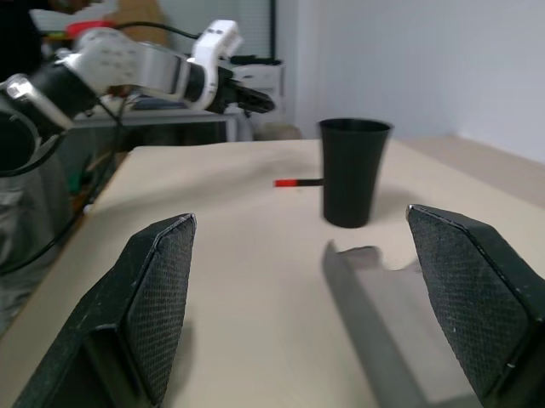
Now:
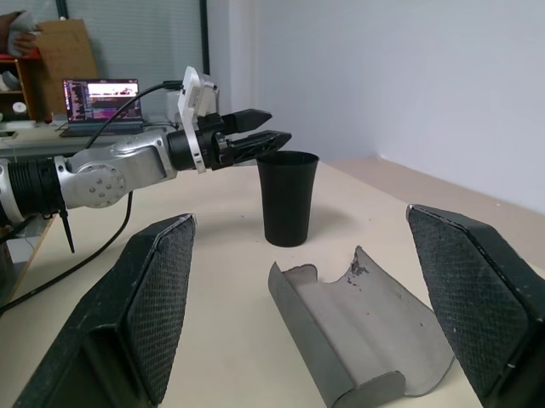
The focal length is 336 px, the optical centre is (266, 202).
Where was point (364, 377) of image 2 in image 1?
[431, 386]
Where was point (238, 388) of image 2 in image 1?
[280, 378]
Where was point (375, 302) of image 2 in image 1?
hidden
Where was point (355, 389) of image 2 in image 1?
[424, 401]
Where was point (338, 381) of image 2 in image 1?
[399, 388]
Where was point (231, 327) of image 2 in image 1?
[277, 308]
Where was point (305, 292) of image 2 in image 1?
[364, 279]
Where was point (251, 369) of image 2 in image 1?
[296, 357]
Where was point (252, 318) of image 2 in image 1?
[301, 300]
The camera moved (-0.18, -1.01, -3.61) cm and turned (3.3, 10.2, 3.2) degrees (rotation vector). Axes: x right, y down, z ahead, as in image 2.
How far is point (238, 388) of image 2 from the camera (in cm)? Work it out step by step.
Same point in image 1: (280, 378)
Lens distortion: small
Corrected for the turn = (280, 378) rotated by (-3.3, -10.2, -3.2) degrees = (230, 405)
Shift in y = 405 - 388 = 17 px
Pixels from centre = 405 - 202 = 203 px
Depth = (focal length · move down - pixels from centre · move ahead) / shift = (336 · (-1.01) - 203 · (-3.61)) / 17 = (-339.36 - (-732.83)) / 17 = 393.47 / 17 = 23.1 cm
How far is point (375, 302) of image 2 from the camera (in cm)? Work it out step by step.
Same point in image 1: hidden, so can't triangulate
Depth ≈ 32.4 cm
